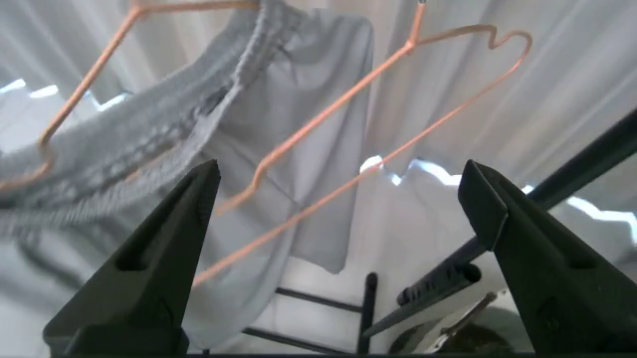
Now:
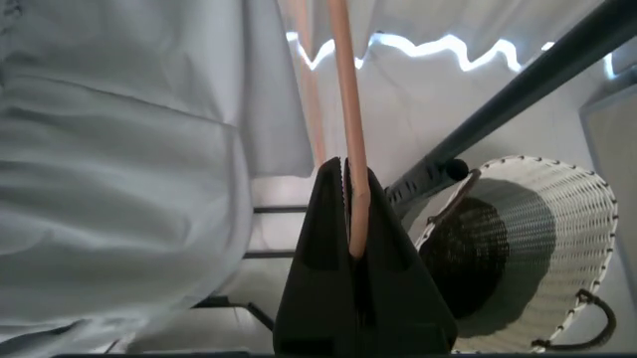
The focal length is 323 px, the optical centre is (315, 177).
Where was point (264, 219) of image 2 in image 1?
[280, 299]
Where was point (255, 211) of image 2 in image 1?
[276, 288]
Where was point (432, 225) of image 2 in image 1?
[445, 336]
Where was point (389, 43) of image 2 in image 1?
[427, 169]
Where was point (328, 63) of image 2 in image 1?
[370, 173]
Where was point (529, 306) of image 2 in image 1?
out of view
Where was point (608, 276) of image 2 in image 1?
out of view
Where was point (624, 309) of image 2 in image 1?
out of view
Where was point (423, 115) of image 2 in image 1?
[449, 238]
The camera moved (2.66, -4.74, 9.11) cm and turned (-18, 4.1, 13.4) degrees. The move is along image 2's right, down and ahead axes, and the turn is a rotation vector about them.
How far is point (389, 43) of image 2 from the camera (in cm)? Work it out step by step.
In image 1: (427, 169)
Lens distortion: small
Without the rotation = (427, 169) rotated by (18, -4.1, -13.4) degrees = (391, 40)
Disparity in y = 40 - 43 = -3 px, too small to triangulate
Estimated depth: about 118.8 cm
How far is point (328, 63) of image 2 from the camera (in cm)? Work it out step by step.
In image 1: (370, 173)
Lens distortion: small
Without the rotation = (370, 173) rotated by (18, -4.1, -13.4) degrees = (334, 58)
Disparity in x = 334 - 328 = 6 px, too small to triangulate
Estimated depth: about 118.6 cm
